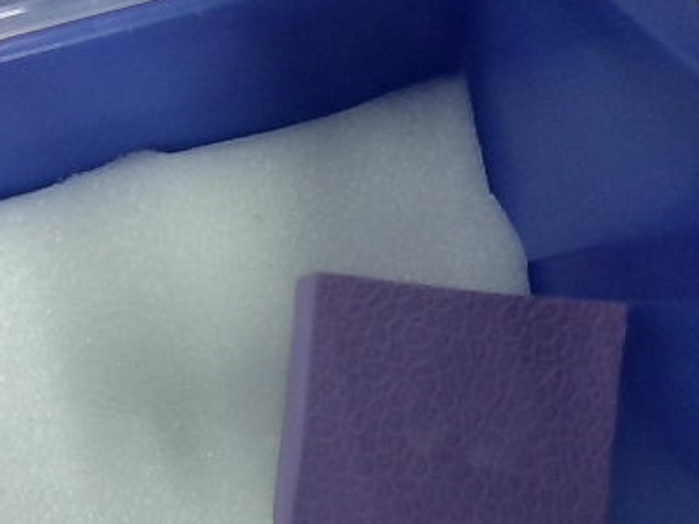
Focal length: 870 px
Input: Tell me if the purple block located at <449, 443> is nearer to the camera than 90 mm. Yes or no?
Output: no
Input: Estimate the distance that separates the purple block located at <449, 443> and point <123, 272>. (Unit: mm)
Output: 98 mm
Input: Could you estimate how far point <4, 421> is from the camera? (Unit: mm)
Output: 212 mm
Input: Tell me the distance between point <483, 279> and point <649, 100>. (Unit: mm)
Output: 84 mm
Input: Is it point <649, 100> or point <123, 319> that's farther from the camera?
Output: point <123, 319>
